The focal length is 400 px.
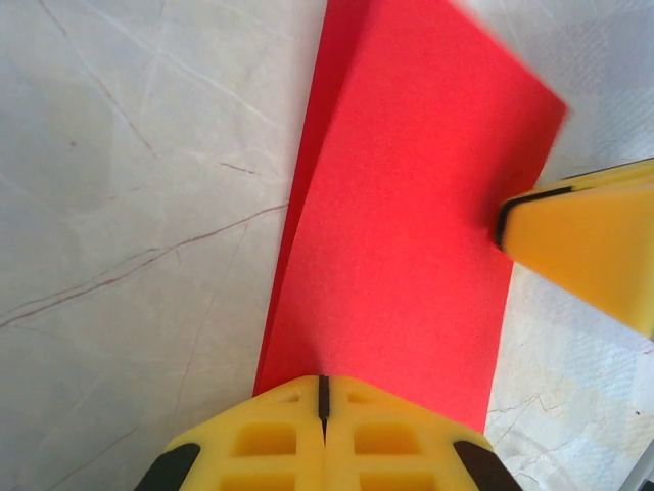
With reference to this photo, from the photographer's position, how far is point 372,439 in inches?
2.80

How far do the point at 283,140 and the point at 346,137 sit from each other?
1.5 cm

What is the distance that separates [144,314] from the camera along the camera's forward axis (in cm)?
6.7

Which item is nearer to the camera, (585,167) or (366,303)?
(366,303)

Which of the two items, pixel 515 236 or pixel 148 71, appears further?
pixel 515 236

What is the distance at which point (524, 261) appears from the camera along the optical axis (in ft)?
0.35

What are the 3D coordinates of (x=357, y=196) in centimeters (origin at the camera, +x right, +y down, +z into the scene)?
(0.8, -1.1, 8.9)

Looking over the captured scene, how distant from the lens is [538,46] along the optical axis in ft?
0.41

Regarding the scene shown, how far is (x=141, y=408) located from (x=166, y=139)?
0.05 m

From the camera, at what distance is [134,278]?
65 mm

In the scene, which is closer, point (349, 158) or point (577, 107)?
point (349, 158)

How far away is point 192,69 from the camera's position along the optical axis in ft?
0.21

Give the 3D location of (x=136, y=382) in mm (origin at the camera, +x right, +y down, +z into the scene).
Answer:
(-32, 23, 68)

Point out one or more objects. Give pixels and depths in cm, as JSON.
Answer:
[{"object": "paper plane", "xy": [409, 205], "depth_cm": 10.0}]

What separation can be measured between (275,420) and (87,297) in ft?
0.12

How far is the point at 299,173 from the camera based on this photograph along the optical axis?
0.08 m

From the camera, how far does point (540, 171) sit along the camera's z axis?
5.39 inches
